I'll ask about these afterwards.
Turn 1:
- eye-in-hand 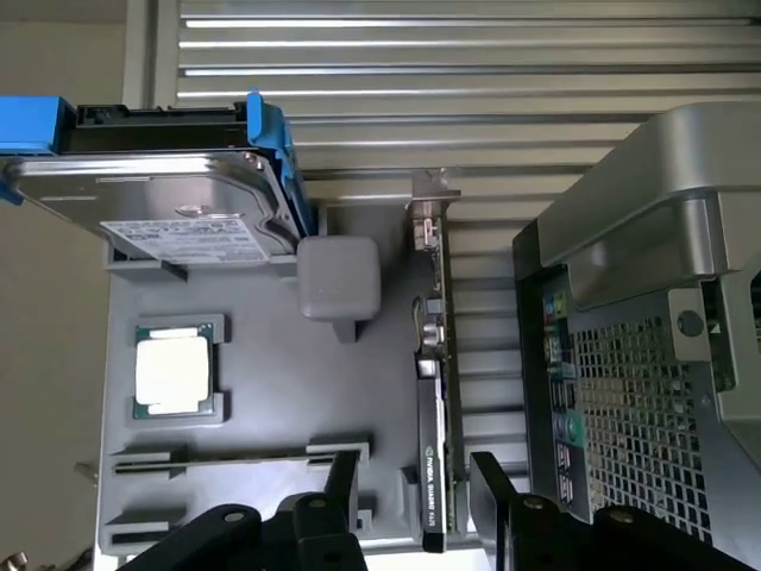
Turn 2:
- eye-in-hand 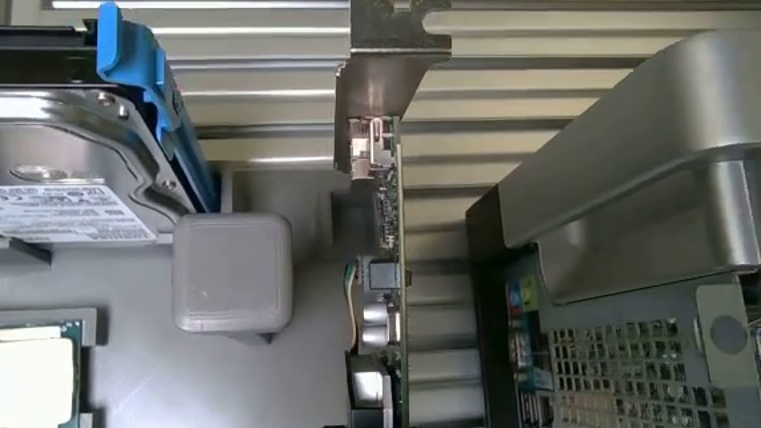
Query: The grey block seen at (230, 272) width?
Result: 2.8 centimeters.
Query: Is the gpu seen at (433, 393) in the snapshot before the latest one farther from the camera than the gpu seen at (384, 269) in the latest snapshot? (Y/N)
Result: Y.
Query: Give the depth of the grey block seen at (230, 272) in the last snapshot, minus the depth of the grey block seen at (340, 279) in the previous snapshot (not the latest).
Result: -3.6 centimeters.
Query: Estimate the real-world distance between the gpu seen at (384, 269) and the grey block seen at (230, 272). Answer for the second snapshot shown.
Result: 4.0 centimeters.
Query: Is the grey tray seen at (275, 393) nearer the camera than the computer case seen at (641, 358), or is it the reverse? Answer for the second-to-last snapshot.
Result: The computer case.
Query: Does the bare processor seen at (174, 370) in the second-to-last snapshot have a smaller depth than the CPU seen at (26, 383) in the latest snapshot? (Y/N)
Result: N.
